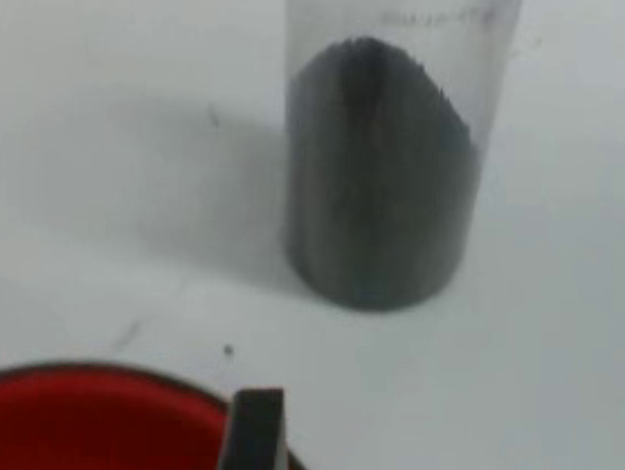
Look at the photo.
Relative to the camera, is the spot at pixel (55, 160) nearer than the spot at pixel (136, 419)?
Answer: no
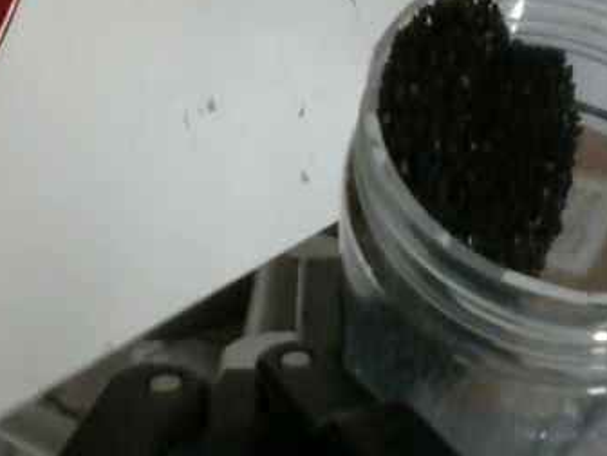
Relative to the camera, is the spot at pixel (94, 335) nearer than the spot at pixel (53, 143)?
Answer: no
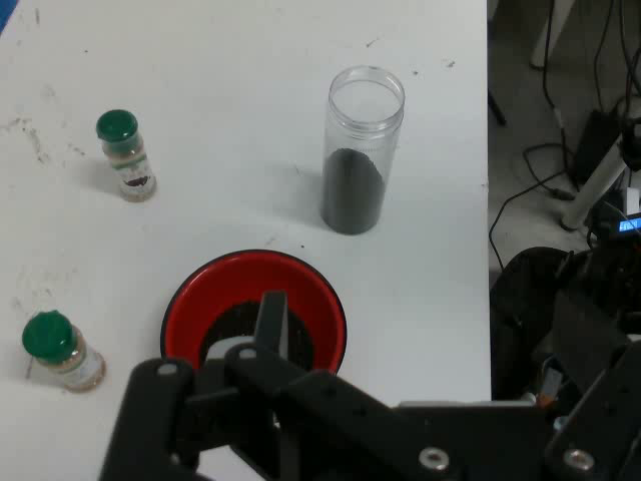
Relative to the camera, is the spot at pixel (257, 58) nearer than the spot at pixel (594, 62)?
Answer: yes
